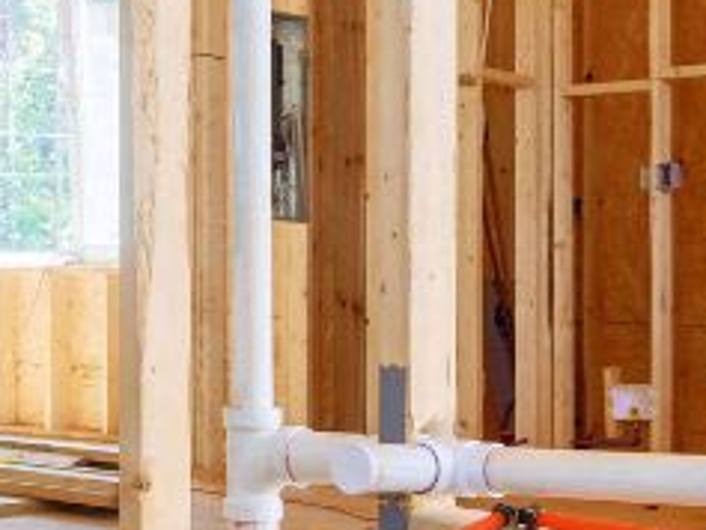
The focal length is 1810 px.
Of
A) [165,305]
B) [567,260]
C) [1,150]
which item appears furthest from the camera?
[1,150]

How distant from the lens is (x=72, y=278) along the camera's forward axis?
859 cm

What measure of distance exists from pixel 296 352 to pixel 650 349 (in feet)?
4.79

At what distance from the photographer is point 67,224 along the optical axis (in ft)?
29.3

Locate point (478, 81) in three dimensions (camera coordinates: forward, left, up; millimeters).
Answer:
(6310, -429, 636)

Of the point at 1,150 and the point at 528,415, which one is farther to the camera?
the point at 1,150

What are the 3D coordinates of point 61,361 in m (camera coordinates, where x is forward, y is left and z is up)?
(8.65, 1.41, -0.47)

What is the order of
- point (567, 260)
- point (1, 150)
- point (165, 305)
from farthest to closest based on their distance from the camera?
1. point (1, 150)
2. point (567, 260)
3. point (165, 305)

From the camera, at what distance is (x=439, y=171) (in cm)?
218

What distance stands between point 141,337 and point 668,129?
420 cm

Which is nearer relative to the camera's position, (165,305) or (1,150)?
(165,305)

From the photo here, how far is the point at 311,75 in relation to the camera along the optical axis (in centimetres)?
706

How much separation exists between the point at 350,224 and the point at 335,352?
50 centimetres

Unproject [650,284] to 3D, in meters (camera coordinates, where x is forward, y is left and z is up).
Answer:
(7.20, -1.16, -0.07)

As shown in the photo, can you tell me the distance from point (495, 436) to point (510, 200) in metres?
0.96

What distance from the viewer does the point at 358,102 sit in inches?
278

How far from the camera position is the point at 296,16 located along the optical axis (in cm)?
676

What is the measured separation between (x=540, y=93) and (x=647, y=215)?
130 cm

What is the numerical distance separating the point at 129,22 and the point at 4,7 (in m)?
6.72

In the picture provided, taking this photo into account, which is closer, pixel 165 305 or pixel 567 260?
pixel 165 305

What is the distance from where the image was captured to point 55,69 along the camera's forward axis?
8.92m

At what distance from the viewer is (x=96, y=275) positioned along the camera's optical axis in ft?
28.0

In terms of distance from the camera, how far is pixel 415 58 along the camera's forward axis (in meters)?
2.18
